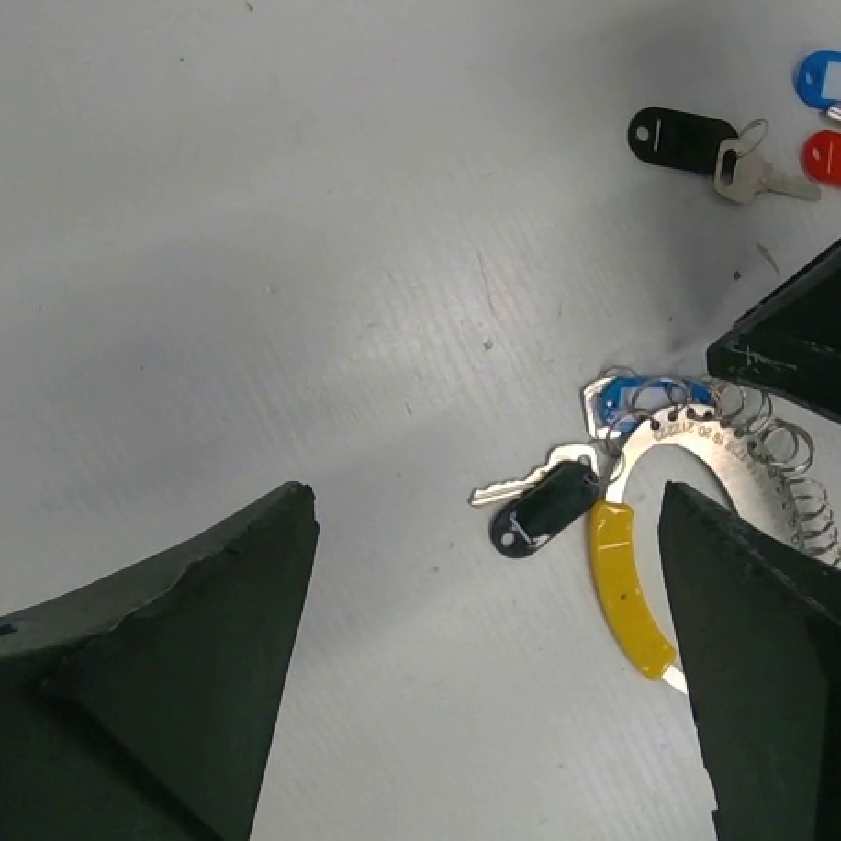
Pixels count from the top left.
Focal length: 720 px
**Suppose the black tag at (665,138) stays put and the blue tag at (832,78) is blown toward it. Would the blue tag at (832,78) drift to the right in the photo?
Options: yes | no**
no

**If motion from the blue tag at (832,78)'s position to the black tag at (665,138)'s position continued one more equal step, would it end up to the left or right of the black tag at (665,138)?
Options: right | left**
left

